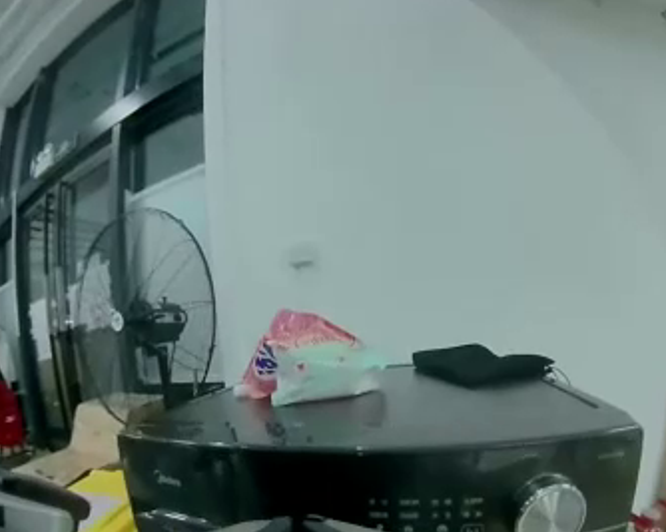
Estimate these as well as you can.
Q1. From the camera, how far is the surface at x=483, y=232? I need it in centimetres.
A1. about 96.8cm

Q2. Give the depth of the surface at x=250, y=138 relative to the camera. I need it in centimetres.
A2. about 124.0cm

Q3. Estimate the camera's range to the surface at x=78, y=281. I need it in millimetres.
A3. about 1853mm

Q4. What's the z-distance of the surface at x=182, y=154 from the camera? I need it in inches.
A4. about 71.9in

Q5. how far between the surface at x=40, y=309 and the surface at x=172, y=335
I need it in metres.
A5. about 2.210m

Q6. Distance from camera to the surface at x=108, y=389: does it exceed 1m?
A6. yes

